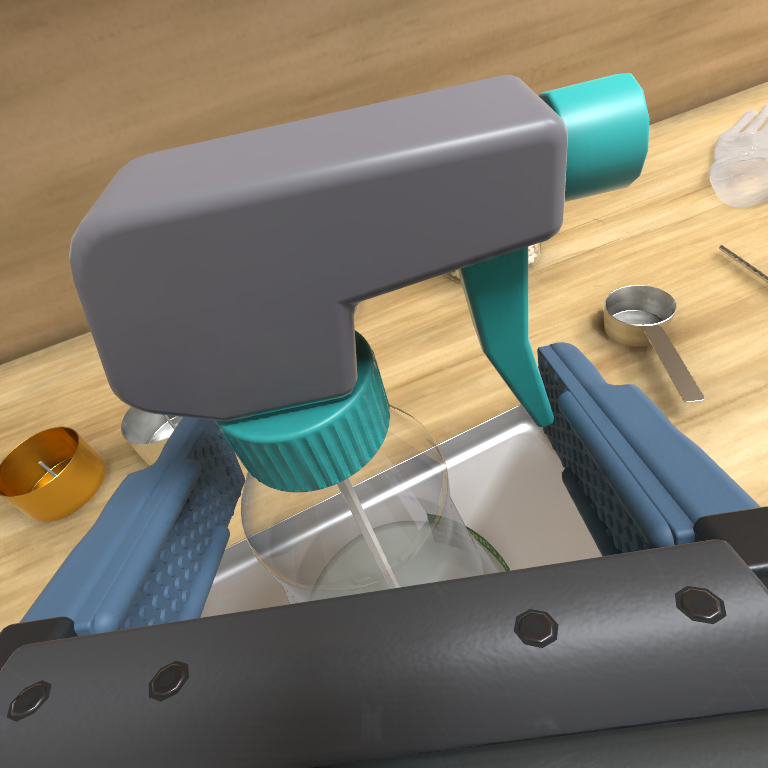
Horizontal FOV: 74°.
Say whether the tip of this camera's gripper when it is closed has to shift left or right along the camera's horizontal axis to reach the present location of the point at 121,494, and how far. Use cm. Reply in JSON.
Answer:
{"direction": "left", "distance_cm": 6.0}

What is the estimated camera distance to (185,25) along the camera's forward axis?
1.305 ft

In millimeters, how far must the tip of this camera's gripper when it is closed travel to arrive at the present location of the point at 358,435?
53

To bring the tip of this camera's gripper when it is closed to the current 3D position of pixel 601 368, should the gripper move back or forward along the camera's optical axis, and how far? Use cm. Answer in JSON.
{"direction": "forward", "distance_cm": 19.8}

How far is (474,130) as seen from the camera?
6.5 centimetres

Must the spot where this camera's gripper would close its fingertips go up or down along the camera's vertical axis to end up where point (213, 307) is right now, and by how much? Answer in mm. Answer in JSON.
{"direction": "up", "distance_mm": 22}

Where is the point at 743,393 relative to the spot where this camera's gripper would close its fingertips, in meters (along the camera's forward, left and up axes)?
(0.160, -0.224, 0.004)

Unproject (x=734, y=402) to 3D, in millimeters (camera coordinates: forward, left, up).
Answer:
(310, -215, -11)

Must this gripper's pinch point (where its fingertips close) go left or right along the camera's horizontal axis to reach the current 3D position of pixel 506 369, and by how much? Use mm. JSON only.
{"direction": "right", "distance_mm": 25}

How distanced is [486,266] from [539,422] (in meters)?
0.045

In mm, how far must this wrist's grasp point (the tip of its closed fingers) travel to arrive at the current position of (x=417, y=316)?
289

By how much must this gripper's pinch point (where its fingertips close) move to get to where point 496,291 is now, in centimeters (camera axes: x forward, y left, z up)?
(-6.6, -2.0, 2.6)

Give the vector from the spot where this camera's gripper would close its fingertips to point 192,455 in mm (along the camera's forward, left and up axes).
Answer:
(-23, 49, -8)

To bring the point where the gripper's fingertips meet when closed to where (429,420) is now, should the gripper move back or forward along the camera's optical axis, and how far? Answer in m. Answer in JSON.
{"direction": "forward", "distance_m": 0.196}

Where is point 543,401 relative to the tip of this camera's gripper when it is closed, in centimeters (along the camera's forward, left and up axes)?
(-4.5, -3.5, 0.6)

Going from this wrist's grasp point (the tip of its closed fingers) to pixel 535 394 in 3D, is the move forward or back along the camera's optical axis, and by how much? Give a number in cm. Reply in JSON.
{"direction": "back", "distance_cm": 4.7}

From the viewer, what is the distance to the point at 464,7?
455mm

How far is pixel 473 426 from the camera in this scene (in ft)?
1.110
